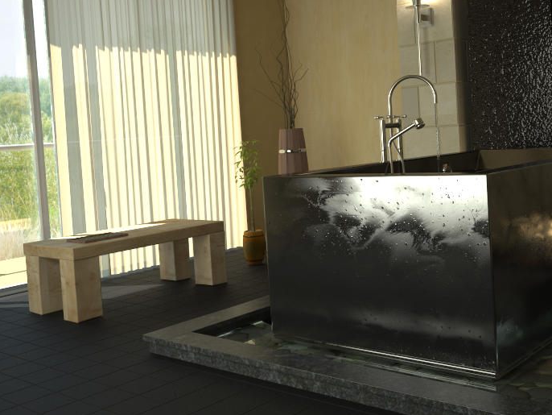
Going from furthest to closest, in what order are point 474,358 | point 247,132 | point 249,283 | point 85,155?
point 247,132 > point 85,155 > point 249,283 > point 474,358

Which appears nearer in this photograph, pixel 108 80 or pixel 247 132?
pixel 108 80

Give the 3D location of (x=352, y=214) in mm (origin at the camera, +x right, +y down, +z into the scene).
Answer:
(308, 28, 2864)

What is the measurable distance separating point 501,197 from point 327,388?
3.01 ft

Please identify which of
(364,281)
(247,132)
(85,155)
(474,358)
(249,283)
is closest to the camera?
(474,358)

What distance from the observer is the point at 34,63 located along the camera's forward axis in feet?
15.8

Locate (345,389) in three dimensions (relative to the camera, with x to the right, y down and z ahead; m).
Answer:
(0.24, 0.63, 2.51)

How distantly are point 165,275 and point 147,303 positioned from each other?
2.19ft

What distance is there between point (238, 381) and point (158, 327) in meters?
0.99

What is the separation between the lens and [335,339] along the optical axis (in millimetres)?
2999

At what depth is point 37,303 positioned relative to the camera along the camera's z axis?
411 cm

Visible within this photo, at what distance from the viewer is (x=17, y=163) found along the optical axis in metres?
4.76

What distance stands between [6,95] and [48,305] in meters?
1.49

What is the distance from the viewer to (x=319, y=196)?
9.74ft

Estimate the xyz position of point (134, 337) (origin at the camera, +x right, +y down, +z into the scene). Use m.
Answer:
(-0.68, 0.62, 3.50)

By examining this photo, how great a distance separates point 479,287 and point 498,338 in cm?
19

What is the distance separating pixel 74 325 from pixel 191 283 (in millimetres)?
1055

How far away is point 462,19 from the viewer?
513 cm

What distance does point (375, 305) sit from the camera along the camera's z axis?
9.33 ft

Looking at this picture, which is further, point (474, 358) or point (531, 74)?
point (531, 74)

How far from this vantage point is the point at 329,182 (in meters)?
2.92

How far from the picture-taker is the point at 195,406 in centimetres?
255

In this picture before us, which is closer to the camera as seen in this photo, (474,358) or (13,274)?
(474,358)
